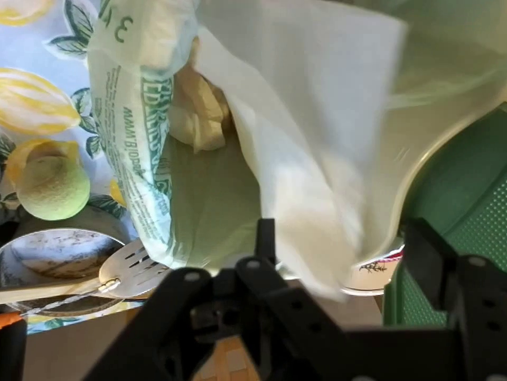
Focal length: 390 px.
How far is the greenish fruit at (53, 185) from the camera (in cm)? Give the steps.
Real size ≈ 6.5 cm
Edge pixels: (53, 156), (53, 220)
Apparent size = 220 − 156 = 64 px
Distance from the camera = focal length × real size ÷ apparent size = 390 × 6.5 ÷ 64 = 39.6 cm
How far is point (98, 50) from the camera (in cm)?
19.6
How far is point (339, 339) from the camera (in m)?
0.082
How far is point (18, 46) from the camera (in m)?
0.346
